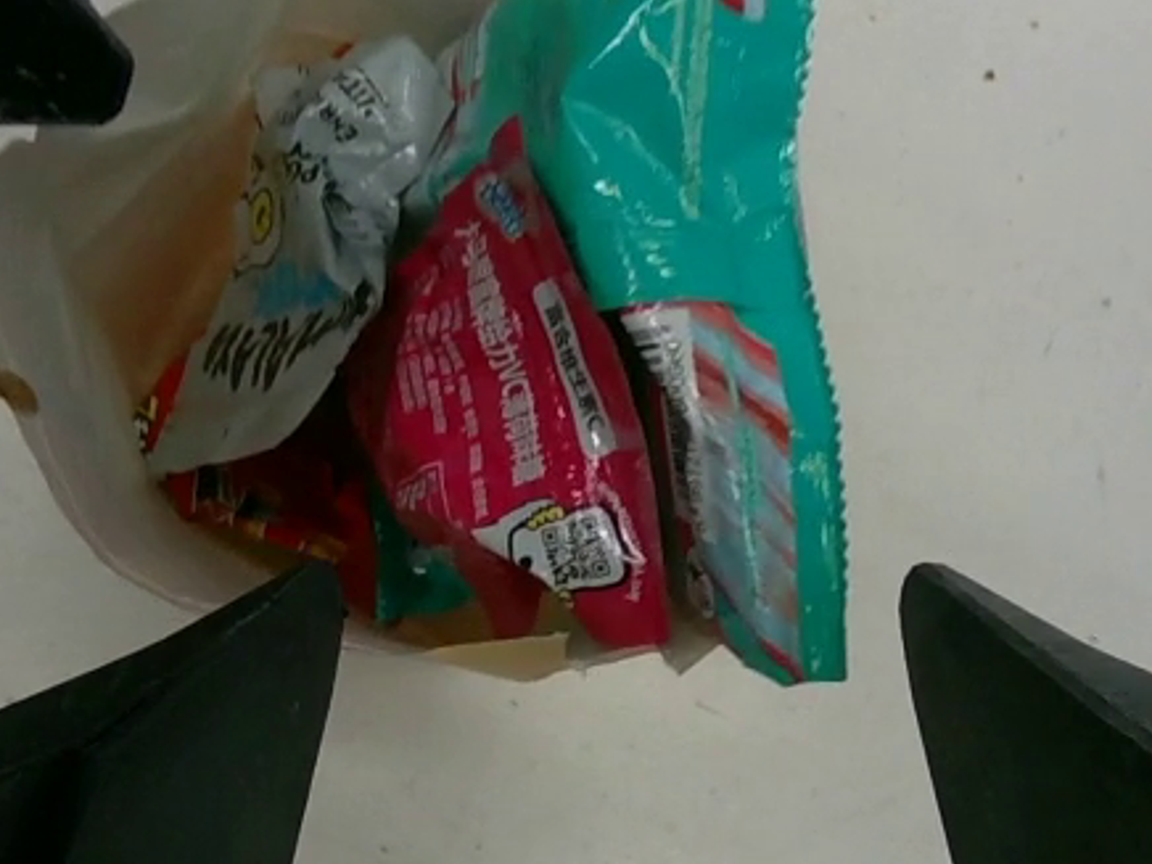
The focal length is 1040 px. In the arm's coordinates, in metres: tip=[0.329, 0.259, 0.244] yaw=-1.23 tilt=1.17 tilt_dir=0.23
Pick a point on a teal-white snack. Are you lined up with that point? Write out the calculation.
Teal-white snack: pixel (646, 54)
Spot straight below the gripper: (577, 618)
Offset right in the picture ≈ -0.001 m
Offset up in the picture ≈ 0.078 m
Picture right, in the arm's axes = (cos(yaw), sin(yaw)) = (cos(-1.23), sin(-1.23)) = (0.334, -0.942)
Picture up, in the arm's axes = (-sin(yaw), cos(yaw)) = (0.942, 0.334)
Move = offset right × picture right + offset up × picture up = -0.001 × (0.334, -0.942) + 0.078 × (0.942, 0.334) = (0.073, 0.027) m
Goal = tip + move = (0.329, 0.259) + (0.073, 0.027) = (0.402, 0.286) m
Length of the move = √(0.073² + 0.027²) = 0.078 m
Lined up (within 0.02 m)? 0.078 ≥ 0.02, so no
